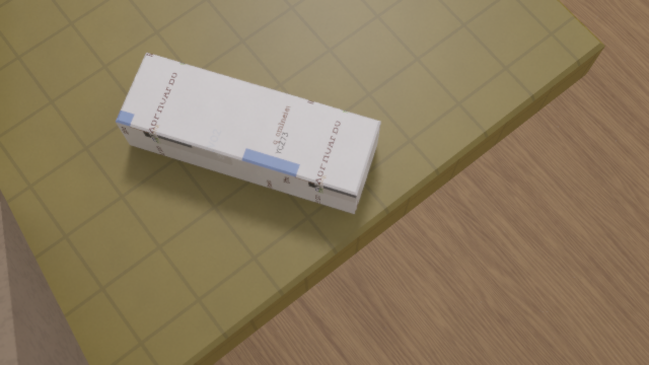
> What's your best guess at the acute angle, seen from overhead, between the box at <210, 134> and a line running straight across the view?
18 degrees
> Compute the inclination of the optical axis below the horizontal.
71 degrees
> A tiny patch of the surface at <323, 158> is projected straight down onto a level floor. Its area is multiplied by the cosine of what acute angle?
0 degrees
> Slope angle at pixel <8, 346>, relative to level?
42 degrees
